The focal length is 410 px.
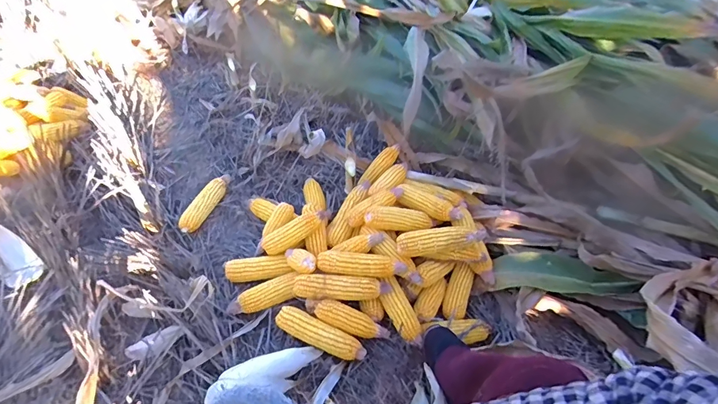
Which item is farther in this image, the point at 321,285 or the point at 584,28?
the point at 584,28

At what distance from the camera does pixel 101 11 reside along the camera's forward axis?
2.01 m

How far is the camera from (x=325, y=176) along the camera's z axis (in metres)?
1.34

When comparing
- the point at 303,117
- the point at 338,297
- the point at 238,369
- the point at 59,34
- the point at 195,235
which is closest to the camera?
the point at 238,369

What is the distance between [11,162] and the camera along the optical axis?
1.31 metres

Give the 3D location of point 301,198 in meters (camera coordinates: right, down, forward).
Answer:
(-0.175, -0.010, 1.256)

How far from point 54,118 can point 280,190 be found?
2.800 feet

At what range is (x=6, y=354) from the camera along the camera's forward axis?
865 millimetres

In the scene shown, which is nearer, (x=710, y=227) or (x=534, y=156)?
(x=710, y=227)

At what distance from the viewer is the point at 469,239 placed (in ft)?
3.20

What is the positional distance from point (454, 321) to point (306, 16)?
4.121ft

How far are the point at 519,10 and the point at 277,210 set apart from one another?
1246 mm

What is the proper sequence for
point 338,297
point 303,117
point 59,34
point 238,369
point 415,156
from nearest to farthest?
point 238,369 < point 338,297 < point 415,156 < point 303,117 < point 59,34

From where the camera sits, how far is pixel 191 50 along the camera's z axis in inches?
76.44

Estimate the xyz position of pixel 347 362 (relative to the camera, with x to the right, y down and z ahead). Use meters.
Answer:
(-0.024, 0.349, 0.896)

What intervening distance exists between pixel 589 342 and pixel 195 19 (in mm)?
2165

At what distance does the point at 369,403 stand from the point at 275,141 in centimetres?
82.5

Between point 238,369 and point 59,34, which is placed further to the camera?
point 59,34

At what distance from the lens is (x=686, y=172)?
39.53 inches

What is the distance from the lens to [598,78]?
1.17 metres

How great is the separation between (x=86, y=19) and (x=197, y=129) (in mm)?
1003

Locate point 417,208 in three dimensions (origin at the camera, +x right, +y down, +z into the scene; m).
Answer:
(0.159, 0.016, 1.106)

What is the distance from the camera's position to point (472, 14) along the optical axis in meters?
1.65
